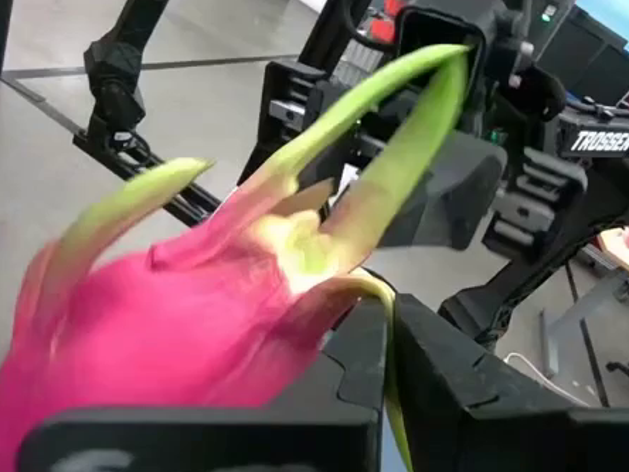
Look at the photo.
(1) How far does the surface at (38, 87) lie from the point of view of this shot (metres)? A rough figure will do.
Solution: About 2.24 m from the camera.
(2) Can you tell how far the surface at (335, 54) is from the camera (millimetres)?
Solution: Somewhere near 513 mm.
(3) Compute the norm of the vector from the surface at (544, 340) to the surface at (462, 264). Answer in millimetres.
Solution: approx 691 mm
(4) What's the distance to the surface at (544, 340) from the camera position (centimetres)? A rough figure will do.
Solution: The depth is 269 cm.
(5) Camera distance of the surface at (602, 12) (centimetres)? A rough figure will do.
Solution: The camera is 379 cm from the surface at (602, 12).
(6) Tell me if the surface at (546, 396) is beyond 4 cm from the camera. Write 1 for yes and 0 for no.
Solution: 1
